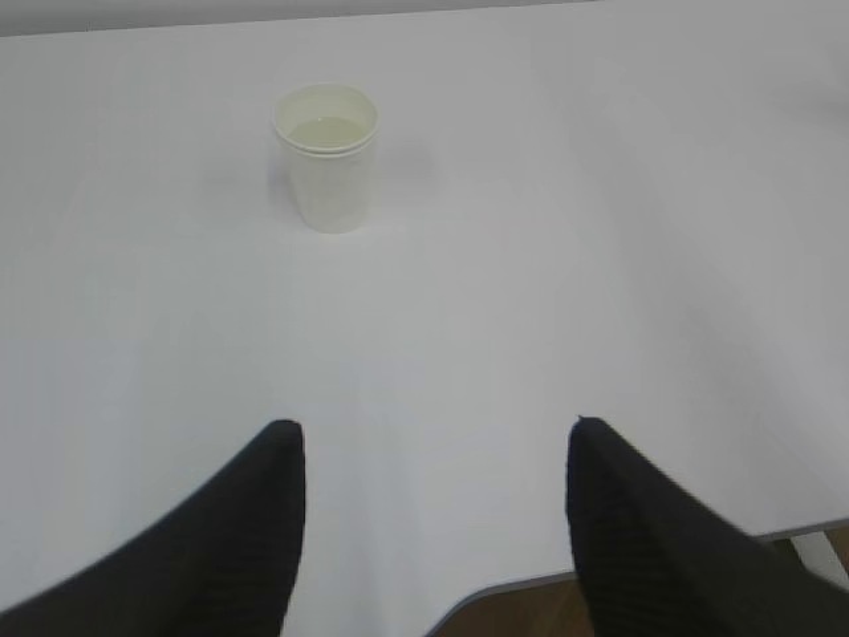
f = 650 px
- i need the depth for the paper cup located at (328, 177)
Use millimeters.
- roughly 429 mm
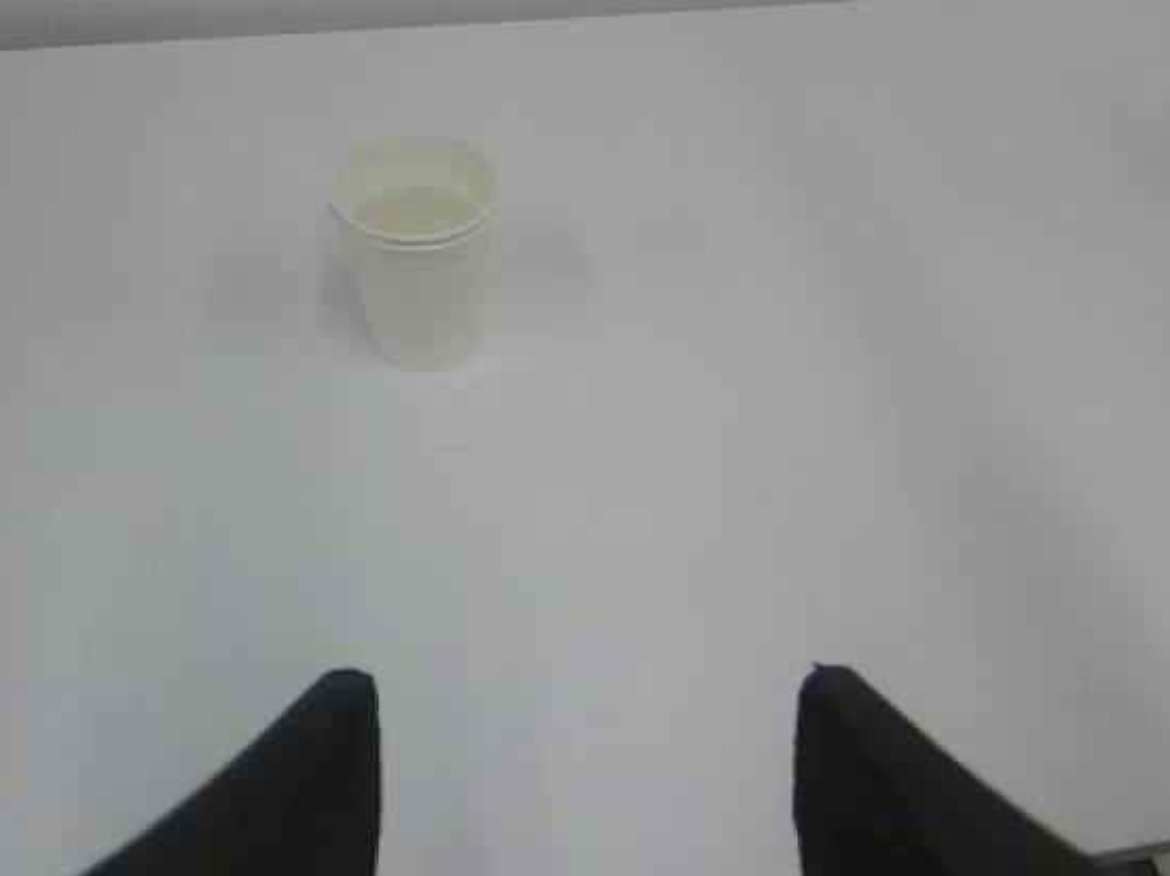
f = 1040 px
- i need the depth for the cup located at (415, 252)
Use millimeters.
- roughly 413 mm
